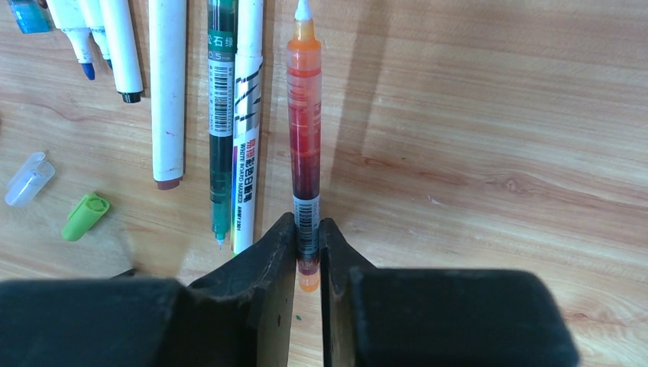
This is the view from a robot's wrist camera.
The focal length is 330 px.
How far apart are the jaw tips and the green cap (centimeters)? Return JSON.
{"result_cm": 12.1}
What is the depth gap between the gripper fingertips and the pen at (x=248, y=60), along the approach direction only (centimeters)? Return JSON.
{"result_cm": 2.6}
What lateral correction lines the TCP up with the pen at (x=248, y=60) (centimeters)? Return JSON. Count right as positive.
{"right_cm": -2.0}
